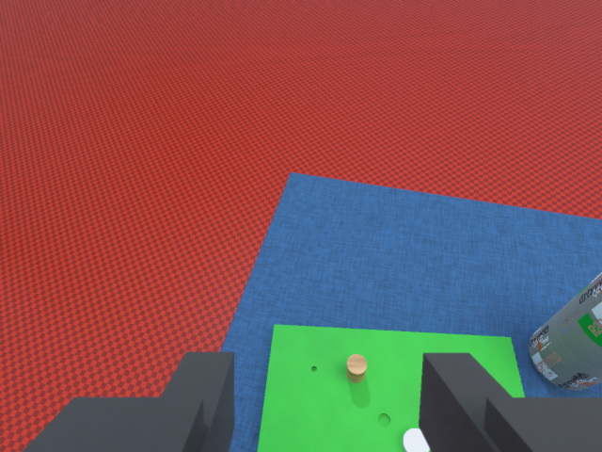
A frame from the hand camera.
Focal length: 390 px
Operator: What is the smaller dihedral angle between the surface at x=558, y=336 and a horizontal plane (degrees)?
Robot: 90
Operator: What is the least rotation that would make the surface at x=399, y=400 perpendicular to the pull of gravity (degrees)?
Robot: 0
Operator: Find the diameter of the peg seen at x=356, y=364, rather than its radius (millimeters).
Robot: 15
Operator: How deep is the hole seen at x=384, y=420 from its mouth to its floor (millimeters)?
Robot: 3
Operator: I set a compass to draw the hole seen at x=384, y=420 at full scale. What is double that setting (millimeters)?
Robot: 9
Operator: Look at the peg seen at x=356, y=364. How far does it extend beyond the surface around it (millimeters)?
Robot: 26
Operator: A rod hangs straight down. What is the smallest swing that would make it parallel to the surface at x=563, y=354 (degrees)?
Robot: 0
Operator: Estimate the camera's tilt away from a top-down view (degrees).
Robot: 36
